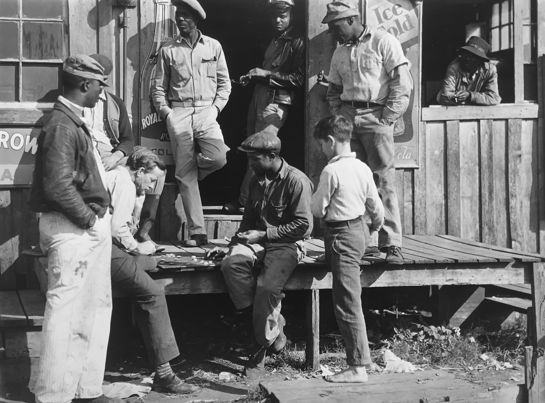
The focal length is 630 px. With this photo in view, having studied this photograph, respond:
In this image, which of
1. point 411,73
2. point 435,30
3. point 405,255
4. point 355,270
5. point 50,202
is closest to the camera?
point 50,202

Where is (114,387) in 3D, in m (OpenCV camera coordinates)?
(-1.20, 1.40, 4.72)

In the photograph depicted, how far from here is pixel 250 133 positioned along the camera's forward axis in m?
7.39

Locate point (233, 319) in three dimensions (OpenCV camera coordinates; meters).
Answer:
(-0.43, 1.32, 6.97)

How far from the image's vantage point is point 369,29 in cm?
588

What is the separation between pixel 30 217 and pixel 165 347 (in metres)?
2.39

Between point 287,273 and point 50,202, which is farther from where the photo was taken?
point 287,273

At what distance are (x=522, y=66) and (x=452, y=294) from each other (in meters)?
2.74

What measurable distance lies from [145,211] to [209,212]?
6.38ft

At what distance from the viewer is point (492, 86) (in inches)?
281

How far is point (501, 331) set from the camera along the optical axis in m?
6.75

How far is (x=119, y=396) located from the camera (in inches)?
182

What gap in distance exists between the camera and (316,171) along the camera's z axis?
676 cm

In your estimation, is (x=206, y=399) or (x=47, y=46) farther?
(x=47, y=46)

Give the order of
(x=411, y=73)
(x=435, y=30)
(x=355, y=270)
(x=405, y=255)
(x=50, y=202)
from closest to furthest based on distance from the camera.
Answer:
1. (x=50, y=202)
2. (x=355, y=270)
3. (x=405, y=255)
4. (x=411, y=73)
5. (x=435, y=30)

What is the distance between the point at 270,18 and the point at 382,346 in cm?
377

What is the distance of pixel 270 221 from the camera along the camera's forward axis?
5277 millimetres

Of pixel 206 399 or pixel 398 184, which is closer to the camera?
pixel 206 399

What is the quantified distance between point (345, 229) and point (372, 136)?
1426 mm

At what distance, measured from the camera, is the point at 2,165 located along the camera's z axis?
606 cm

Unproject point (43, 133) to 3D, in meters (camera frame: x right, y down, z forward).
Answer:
(-1.46, -0.43, 3.98)

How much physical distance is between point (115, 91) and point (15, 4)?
49.0 inches

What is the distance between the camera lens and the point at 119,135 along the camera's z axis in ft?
19.3
